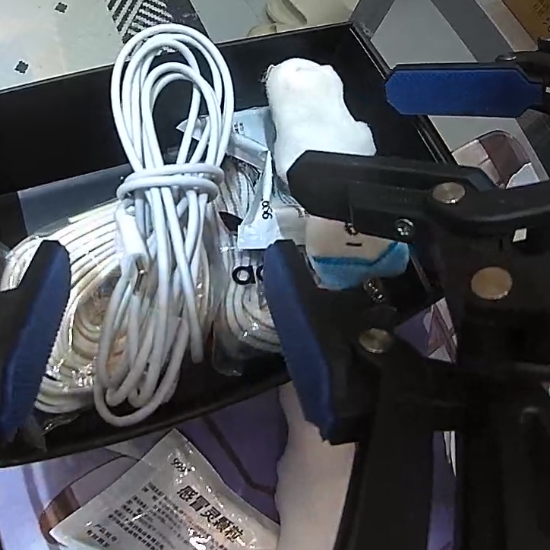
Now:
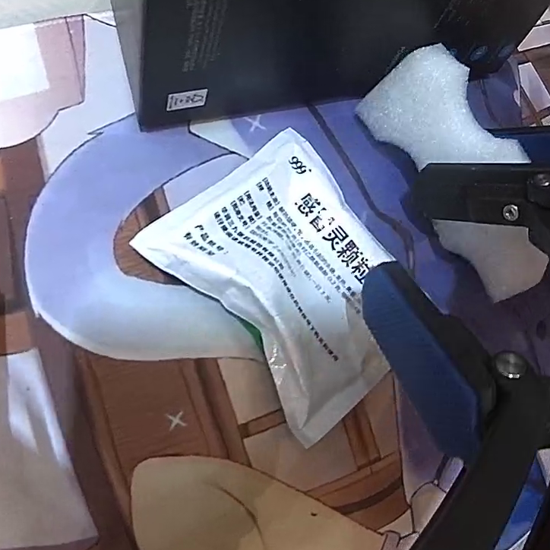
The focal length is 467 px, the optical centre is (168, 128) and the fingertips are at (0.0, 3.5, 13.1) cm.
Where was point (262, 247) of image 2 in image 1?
[147, 534]
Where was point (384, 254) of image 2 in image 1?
[255, 517]
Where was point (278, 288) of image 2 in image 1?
out of view
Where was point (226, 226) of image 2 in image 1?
[119, 520]
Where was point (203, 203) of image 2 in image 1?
[101, 505]
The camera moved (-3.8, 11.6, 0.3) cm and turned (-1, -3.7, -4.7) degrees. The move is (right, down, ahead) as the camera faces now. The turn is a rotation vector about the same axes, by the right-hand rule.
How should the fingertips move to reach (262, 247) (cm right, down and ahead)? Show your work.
Same point in image 1: (147, 534)
Lens distortion: too large to triangulate
Depth by eye ≈ 12.6 cm
Right of the camera = (x - centre x) * depth / focal length = (262 - 168) * 12.6 / 467 = 2.5 cm
Down from the camera = (y - centre y) * depth / focal length = (247 - 128) * 12.6 / 467 = 3.2 cm
Offset = (right, down, depth) - fingertips = (2.5, 3.2, 12.6) - (0.0, 3.5, 13.1) = (2.5, -0.3, -0.5) cm
Between the fingers? maybe
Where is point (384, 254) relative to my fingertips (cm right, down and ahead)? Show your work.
Same point in image 1: (255, 517)
Lens distortion: too large to triangulate
Depth by eye ≈ 13.2 cm
Right of the camera ≈ 6.8 cm
Down from the camera ≈ 3.9 cm
Offset = (right, down, depth) - fingertips = (6.8, 3.9, 13.2) - (0.0, 3.5, 13.1) = (6.8, 0.4, 0.1) cm
Between the fingers? no
